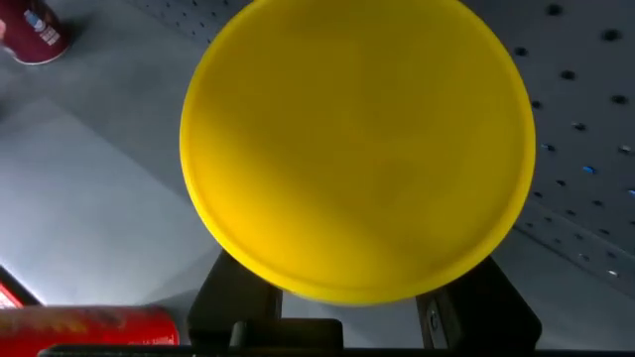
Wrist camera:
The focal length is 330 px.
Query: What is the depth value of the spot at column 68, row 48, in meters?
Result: 0.391 meters
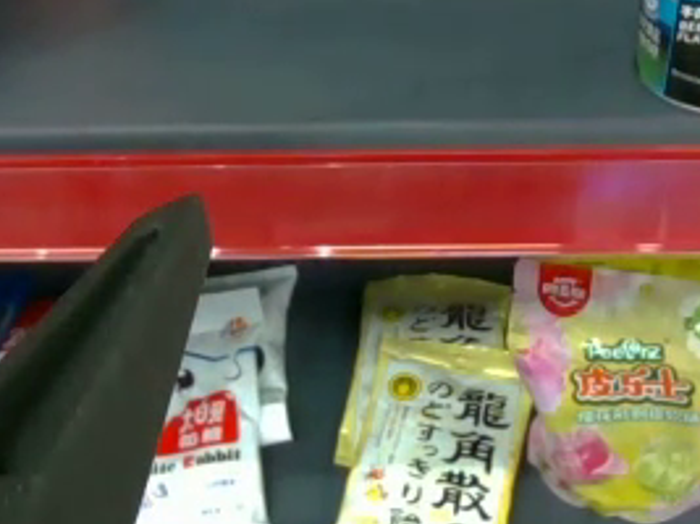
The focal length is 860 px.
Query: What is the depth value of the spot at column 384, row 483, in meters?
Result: 0.679 meters
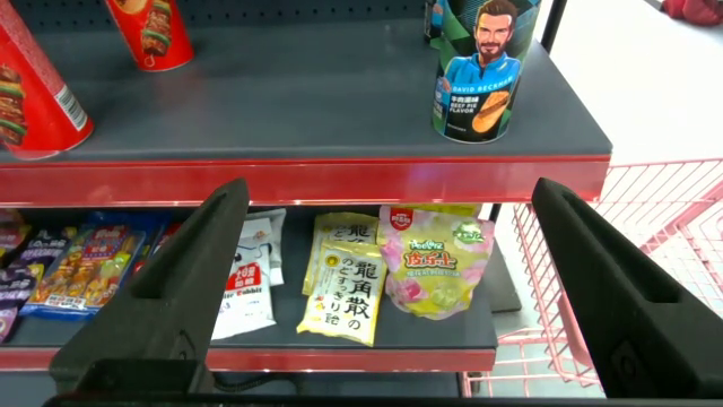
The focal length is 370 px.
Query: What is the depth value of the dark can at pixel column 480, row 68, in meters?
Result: 0.262 meters
